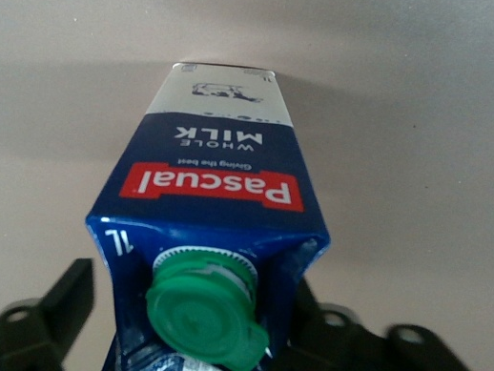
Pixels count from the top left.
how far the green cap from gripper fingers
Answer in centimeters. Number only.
6.6
